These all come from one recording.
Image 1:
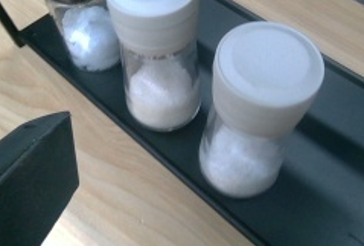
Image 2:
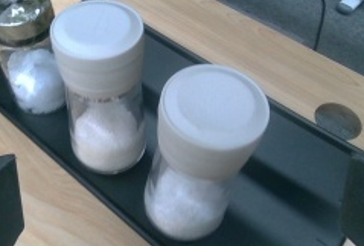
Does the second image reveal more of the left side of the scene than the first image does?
no
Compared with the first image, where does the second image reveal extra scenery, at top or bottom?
top
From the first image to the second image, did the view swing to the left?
no
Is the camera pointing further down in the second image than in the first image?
no
